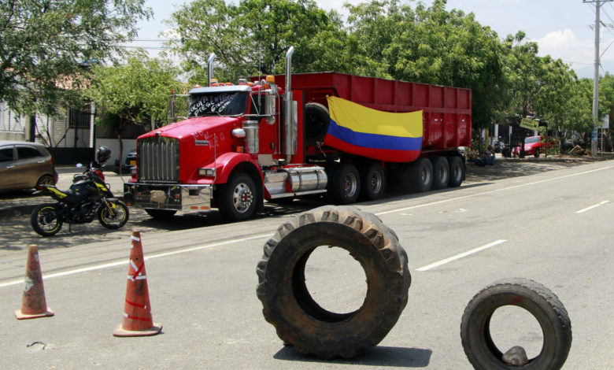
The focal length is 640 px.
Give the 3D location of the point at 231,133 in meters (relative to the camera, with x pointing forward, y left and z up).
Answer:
(14.26, 1.68, 1.14)

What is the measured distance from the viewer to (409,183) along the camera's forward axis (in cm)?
2125

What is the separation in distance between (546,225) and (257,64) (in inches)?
534

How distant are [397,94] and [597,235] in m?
9.61

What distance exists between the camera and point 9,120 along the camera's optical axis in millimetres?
32156

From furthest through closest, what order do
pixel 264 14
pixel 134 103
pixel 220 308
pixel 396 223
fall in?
pixel 134 103, pixel 264 14, pixel 396 223, pixel 220 308

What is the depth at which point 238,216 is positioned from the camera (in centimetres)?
1398

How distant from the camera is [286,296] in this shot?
5.23 meters

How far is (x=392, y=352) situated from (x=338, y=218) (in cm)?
117

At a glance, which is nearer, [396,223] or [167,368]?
[167,368]

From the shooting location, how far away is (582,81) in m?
60.4

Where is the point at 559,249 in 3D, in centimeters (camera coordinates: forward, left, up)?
(995, -390, -99)

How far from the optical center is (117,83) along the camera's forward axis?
28000mm

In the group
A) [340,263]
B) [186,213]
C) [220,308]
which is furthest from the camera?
[186,213]

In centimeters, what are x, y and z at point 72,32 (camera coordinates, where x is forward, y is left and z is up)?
(1405, 513, 333)

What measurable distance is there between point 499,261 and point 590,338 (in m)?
3.42

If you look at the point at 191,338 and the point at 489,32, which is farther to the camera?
the point at 489,32

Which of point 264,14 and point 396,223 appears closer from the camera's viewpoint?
point 396,223

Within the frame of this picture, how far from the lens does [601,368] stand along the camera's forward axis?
482cm

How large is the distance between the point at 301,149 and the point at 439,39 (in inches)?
561

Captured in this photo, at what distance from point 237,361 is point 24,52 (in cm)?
1051

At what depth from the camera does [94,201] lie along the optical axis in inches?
508

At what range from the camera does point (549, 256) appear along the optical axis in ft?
30.7
